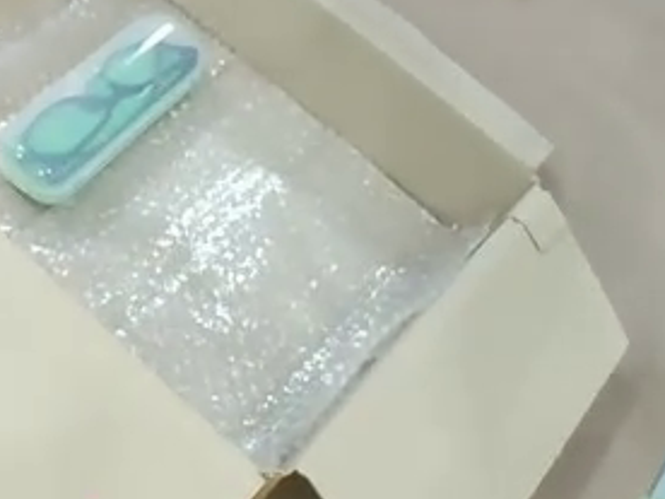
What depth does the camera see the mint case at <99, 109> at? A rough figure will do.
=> 0.54 m
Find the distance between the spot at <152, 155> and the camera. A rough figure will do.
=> 0.57 m
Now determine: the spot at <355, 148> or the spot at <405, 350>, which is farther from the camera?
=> the spot at <355, 148>
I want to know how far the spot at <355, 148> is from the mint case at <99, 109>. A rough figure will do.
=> 0.18 m
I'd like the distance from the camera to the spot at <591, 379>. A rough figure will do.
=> 0.53 m
